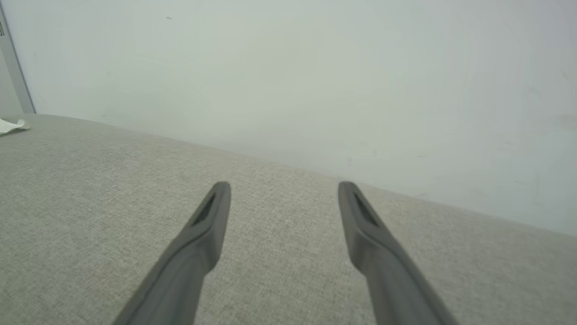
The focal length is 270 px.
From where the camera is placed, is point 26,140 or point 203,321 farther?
point 26,140

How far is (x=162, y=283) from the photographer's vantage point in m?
0.07

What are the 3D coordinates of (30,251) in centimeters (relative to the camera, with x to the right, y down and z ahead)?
(-16.5, 5.6, 16.0)

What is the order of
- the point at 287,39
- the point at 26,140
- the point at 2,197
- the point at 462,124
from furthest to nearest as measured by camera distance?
the point at 287,39 → the point at 462,124 → the point at 26,140 → the point at 2,197

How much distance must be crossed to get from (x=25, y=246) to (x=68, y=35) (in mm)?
715

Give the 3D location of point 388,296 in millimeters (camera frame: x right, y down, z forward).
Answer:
(25, 34, 67)

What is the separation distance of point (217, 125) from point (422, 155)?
0.39m

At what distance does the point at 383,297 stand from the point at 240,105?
1.645ft

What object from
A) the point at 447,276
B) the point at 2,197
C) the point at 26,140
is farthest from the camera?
the point at 26,140

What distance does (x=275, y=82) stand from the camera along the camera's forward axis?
0.49m

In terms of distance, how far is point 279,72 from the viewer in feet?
1.57

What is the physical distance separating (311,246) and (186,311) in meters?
0.13

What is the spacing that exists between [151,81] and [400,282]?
662 millimetres

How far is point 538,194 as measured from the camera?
396 millimetres

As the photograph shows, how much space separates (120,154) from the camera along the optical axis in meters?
0.31

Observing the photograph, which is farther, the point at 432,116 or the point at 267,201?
the point at 432,116

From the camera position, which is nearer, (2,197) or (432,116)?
(2,197)

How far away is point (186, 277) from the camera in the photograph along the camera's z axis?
0.07 meters

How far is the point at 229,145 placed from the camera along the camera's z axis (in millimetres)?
577

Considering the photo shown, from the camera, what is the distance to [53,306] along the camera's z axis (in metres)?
0.13

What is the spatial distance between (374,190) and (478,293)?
140 mm

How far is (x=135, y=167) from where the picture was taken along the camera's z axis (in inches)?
10.95

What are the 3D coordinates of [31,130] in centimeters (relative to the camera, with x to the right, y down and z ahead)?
(-37.4, -4.7, 37.4)
